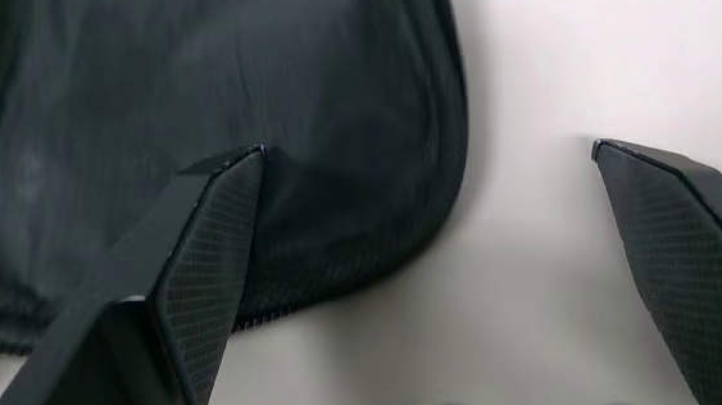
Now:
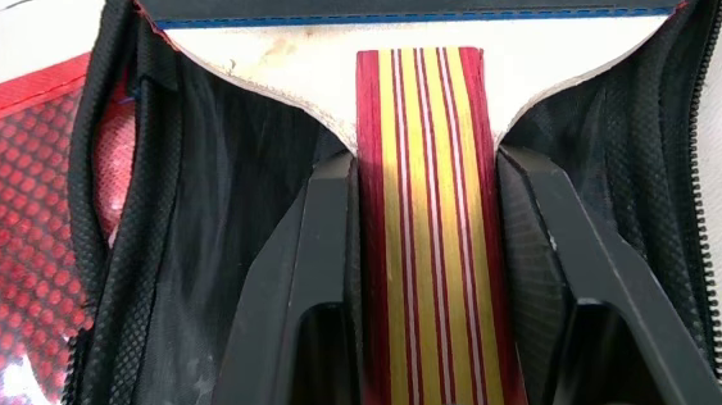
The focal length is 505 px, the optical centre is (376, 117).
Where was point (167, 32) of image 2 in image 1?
moved
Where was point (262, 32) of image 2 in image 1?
out of view
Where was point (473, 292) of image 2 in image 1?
moved
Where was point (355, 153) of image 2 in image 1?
moved
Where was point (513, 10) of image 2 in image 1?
out of view
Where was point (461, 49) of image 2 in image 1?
out of view
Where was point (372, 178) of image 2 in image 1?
moved
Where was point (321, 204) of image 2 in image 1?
on the gripper
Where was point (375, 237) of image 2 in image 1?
moved
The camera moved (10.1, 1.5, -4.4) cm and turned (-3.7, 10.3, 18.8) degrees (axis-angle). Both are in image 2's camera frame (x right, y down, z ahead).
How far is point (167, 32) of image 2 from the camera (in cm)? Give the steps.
Same point in image 1: it moved, so can't triangulate
Depth: about 10.3 cm
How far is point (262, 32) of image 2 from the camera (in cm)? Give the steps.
Same point in image 1: out of view, so can't triangulate
Depth: about 10.3 cm
